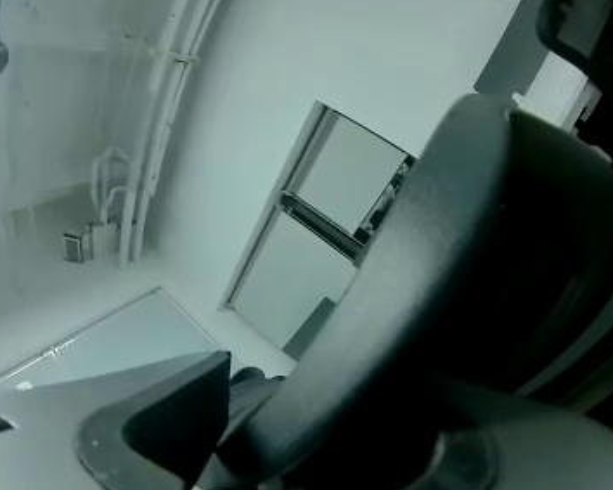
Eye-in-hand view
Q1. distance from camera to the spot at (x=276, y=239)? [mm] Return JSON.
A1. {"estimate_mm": 2085}

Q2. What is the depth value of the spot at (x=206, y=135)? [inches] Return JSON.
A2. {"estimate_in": 73.5}

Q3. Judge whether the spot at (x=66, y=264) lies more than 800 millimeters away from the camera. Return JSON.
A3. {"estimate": true}

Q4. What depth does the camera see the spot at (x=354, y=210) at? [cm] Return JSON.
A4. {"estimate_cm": 179.5}

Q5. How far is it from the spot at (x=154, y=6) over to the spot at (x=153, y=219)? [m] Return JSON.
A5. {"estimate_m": 2.023}

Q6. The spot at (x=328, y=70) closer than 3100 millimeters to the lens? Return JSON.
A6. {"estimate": true}

